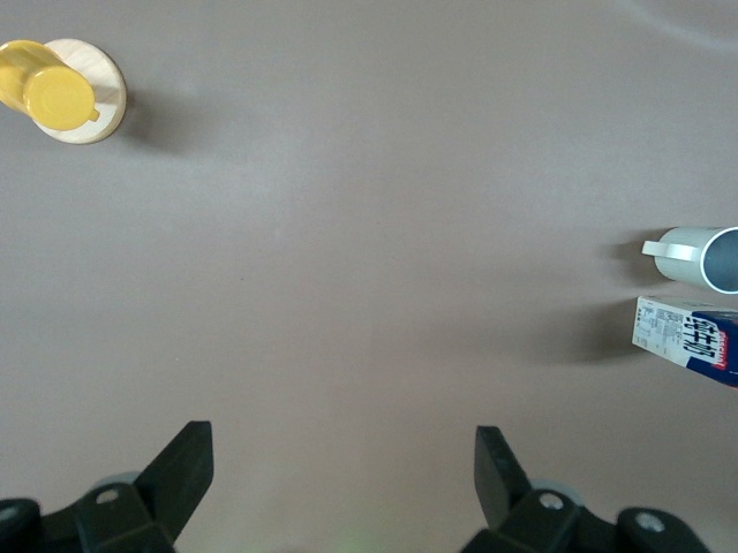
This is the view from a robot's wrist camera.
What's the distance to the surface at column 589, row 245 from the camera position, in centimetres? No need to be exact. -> Around 63 cm.
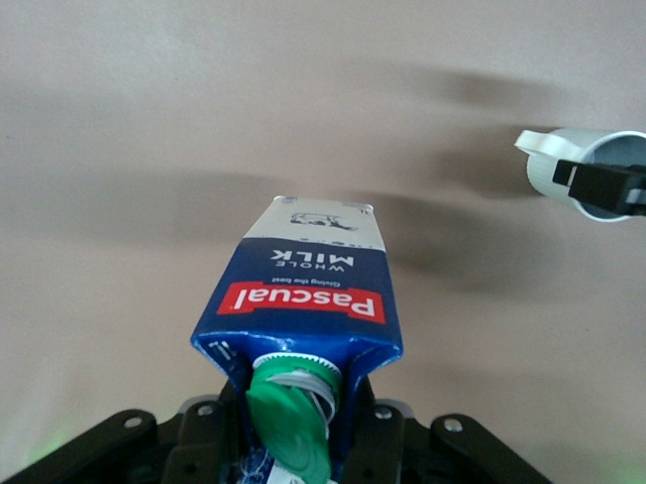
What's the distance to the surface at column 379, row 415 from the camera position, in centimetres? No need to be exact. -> Around 12 cm.
